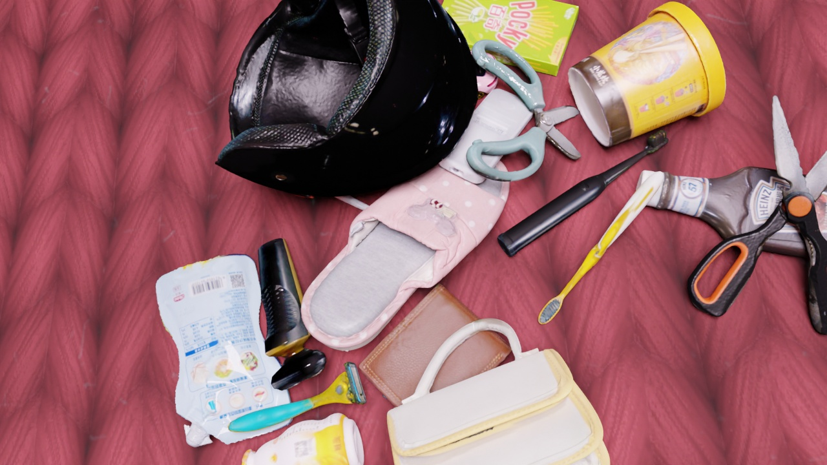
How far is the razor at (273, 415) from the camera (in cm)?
57.2
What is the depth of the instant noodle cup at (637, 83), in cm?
60.9
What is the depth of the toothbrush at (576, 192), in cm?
62.2
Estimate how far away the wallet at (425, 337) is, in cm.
58.7
